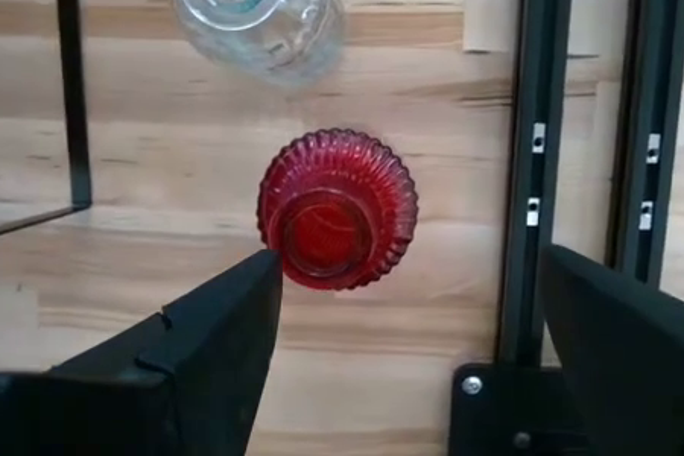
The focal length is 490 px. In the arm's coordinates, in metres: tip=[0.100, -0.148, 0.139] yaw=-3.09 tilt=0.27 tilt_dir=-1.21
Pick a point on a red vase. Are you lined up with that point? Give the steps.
Red vase: at (336, 209)
Where the gripper would land: (412, 226)
Gap right in the image ≈ -0.023 m
Gap up in the image ≈ 0.007 m
Image right, in the arm's axes = (cos(yaw), sin(yaw)) = (cos(-3.09), sin(-3.09)) = (-0.999, -0.052)
Image up, in the arm's axes = (-sin(yaw), cos(yaw)) = (0.052, -0.999)
Move = gap right × image right + gap up × image up = -0.023 × (-0.999, -0.052) + 0.007 × (0.052, -0.999) = (0.023, -0.006) m
Target = tip + move = (0.100, -0.148) + (0.023, -0.006) = (0.123, -0.154) m
Length of the move = √(0.023² + (-0.006)²) = 0.024 m
Lined up (within 0.02 m)? 0.024 ≥ 0.02, so no
